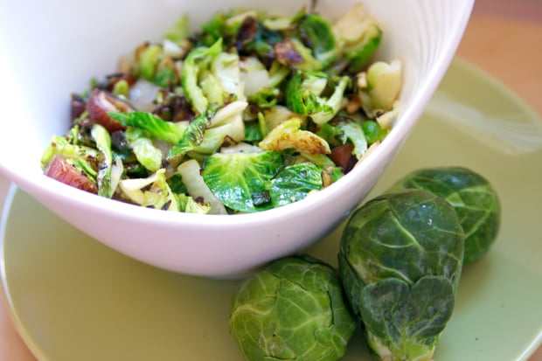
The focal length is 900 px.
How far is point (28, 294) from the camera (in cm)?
28.9
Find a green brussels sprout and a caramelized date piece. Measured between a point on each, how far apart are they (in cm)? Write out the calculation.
Green brussels sprout: at (464, 203), depth ≈ 29.3 cm
Caramelized date piece: at (68, 175), depth ≈ 28.1 cm
Offset in the image plane ≈ 12.6 cm
Depth offset = 29.3 − 28.1 = 1.2 cm
Distance = √(offset in the image plane² + depth offset²) = √(12.6² + 1.2²) = 12.7 cm
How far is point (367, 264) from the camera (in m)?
0.262
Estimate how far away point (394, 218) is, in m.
0.266
